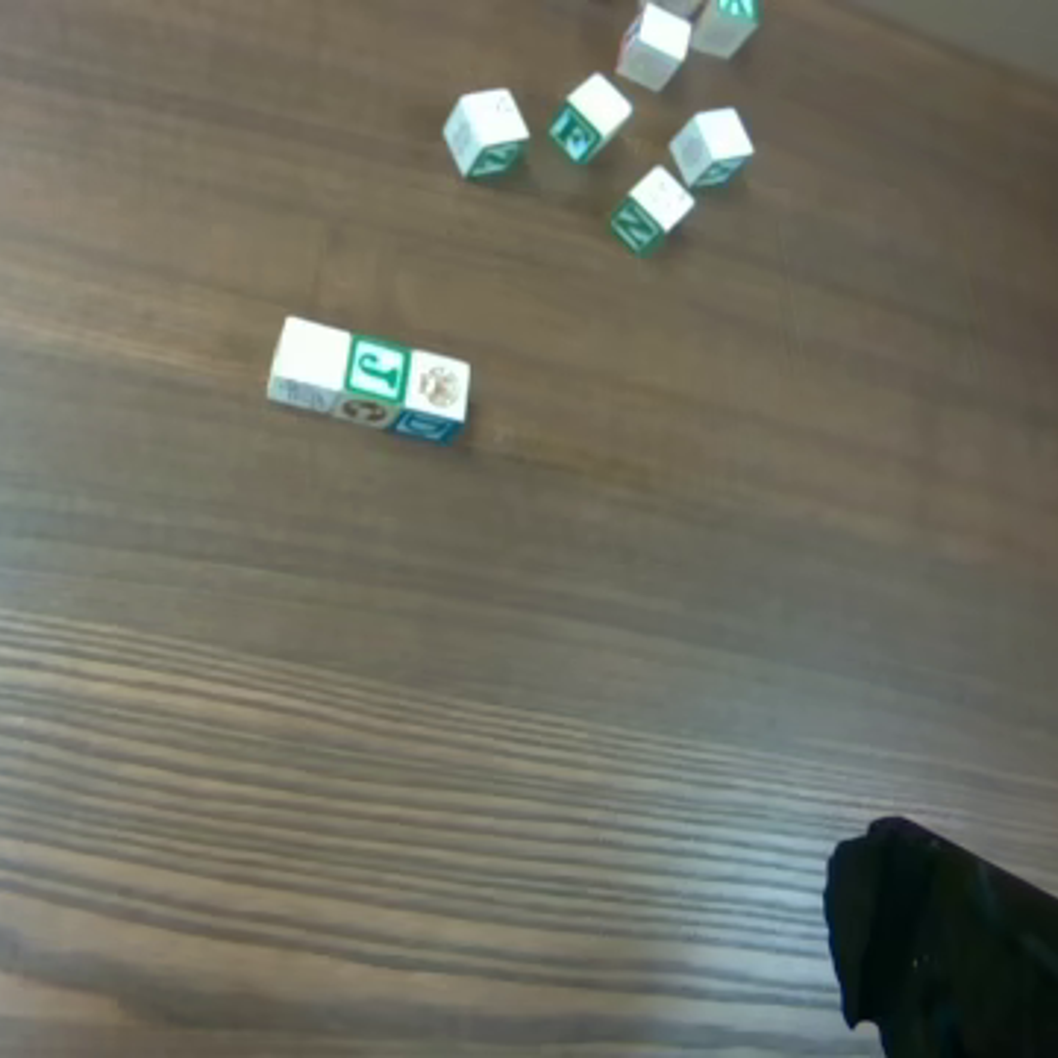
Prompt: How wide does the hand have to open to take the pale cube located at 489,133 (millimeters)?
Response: About 41 millimeters.

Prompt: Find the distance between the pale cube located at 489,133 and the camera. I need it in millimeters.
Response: The camera is 497 millimeters from the pale cube located at 489,133.

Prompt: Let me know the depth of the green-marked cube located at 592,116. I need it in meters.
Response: Depth: 0.522 meters.

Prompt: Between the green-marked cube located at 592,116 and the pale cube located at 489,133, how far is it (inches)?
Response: Approximately 2.6 inches.

